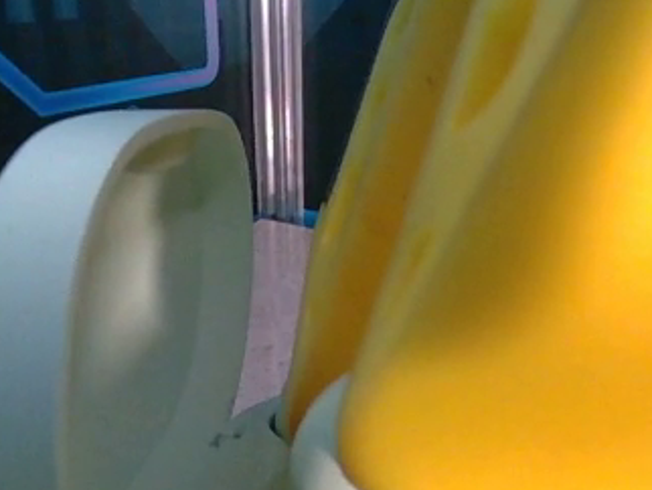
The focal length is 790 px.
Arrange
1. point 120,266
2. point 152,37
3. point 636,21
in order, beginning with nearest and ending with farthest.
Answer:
point 636,21 → point 120,266 → point 152,37

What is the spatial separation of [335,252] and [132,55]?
2.225 ft

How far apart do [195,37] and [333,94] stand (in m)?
0.16

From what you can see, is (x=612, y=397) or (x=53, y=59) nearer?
(x=612, y=397)

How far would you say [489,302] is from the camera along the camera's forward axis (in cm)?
4.1

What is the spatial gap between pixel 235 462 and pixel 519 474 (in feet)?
0.12

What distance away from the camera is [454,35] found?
3.02 inches

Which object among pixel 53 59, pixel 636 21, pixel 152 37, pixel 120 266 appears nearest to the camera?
pixel 636 21

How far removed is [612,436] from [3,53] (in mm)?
640

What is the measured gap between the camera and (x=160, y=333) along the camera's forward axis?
0.08m

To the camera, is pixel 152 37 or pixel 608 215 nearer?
pixel 608 215

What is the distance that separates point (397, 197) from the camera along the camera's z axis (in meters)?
0.07

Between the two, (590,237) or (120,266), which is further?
(120,266)

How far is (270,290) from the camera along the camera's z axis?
664 millimetres

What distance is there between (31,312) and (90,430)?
0.060ft

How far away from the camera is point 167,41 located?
74.5 cm

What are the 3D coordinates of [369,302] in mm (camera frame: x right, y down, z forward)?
(4, 5, 70)

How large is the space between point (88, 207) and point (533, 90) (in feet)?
0.11

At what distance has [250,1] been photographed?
827 mm

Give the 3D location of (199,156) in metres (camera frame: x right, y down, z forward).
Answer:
(-0.014, -0.009, 0.087)

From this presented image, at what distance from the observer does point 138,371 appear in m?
0.08

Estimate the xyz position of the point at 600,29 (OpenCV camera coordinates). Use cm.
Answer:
(1.2, -1.0, 3.5)

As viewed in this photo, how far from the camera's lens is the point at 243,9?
82.5cm
